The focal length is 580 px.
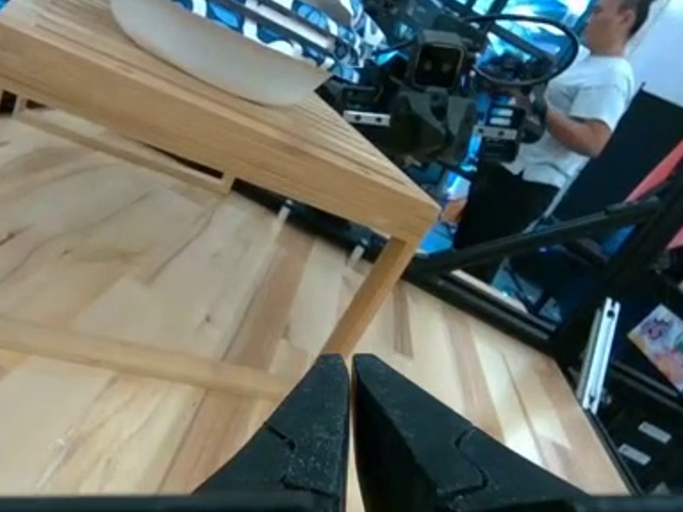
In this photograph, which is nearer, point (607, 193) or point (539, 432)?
point (539, 432)

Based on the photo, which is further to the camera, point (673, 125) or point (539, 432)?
point (673, 125)

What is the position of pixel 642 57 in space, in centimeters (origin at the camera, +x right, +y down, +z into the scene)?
(241.4, -159.1, 489.0)

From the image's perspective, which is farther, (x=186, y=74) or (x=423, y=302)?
(x=423, y=302)

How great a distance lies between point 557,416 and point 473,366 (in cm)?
10.3

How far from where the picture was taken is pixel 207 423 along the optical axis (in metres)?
0.353

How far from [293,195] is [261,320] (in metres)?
0.194

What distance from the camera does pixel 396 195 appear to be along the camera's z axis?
13.98 inches

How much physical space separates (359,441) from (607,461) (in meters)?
0.601

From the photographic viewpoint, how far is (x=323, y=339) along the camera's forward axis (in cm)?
52.7

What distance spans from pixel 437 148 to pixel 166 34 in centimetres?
35.1

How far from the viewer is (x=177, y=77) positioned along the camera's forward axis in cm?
31.1

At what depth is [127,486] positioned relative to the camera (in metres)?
0.284

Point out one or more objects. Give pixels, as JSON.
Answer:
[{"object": "white shirt", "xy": [594, 86]}]

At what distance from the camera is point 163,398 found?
0.352 m

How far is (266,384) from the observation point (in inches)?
16.22

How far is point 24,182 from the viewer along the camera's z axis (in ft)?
1.642

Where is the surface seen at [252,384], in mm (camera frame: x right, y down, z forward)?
(-64, 91, 404)
